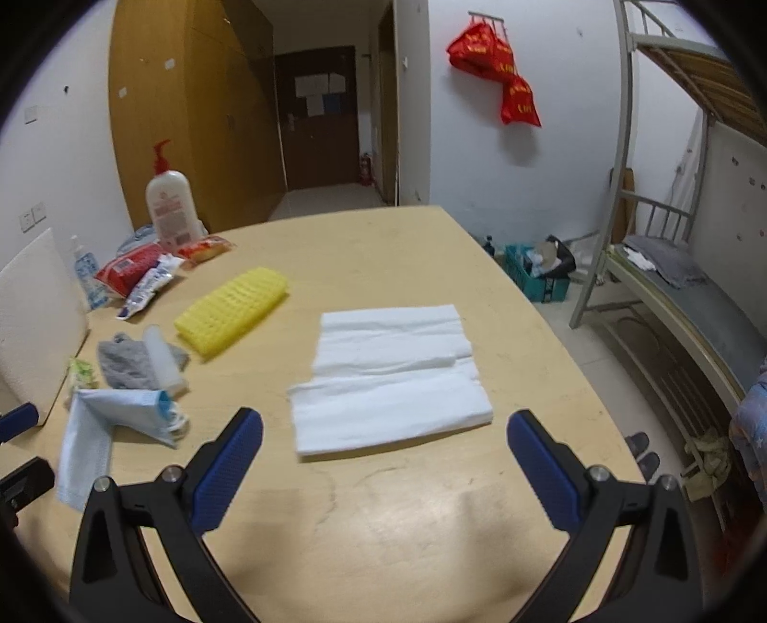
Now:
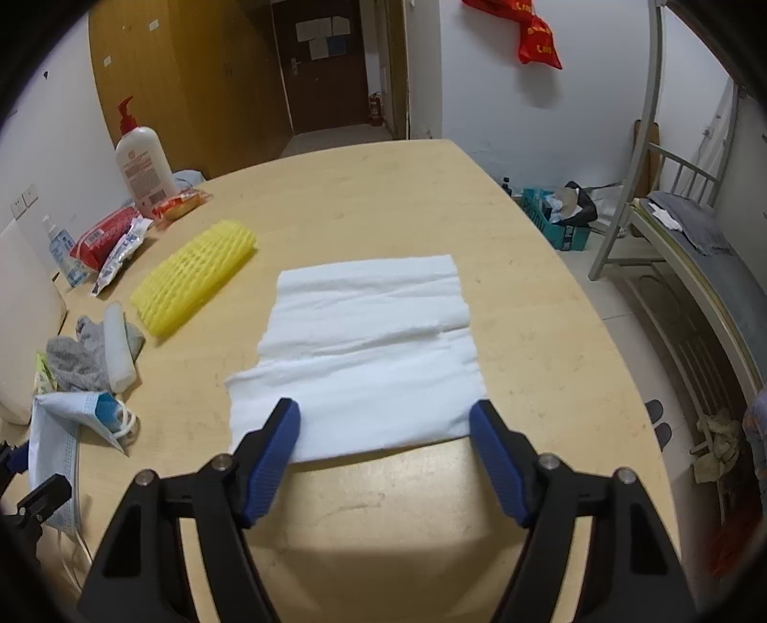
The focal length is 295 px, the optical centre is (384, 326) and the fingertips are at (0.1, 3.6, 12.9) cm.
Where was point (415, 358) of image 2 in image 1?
[436, 378]
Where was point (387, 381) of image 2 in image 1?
[418, 392]
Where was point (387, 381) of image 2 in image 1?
[417, 392]
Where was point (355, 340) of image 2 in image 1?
[391, 365]
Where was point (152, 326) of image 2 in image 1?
[204, 344]
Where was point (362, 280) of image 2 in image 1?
[389, 322]
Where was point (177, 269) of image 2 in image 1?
[224, 301]
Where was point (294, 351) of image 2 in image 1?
[344, 371]
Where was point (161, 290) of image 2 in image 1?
[212, 316]
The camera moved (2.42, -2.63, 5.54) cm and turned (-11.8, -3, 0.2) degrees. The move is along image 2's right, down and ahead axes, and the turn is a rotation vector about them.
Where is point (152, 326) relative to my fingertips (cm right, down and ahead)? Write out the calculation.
Same point in image 1: (204, 344)
Lens distortion: too large to triangulate
Estimated depth ~ 15.6 cm
Right of the camera ~ -16.0 cm
Down from the camera ~ 0.0 cm
Offset = (right, down, depth) - fingertips = (-16.0, 0.0, 15.6) - (0.1, 3.6, 12.9) = (-16.1, -3.6, 2.7) cm
Is that point where the fingertips would close? no
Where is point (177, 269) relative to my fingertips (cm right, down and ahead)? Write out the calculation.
Same point in image 1: (224, 301)
Lens distortion: too large to triangulate
Estimated depth ~ 17.7 cm
Right of the camera ~ -15.5 cm
Down from the camera ~ -4.3 cm
Offset = (right, down, depth) - fingertips = (-15.5, -4.3, 17.7) - (0.1, 3.6, 12.9) = (-15.6, -7.9, 4.8) cm
Is that point where the fingertips would close? no
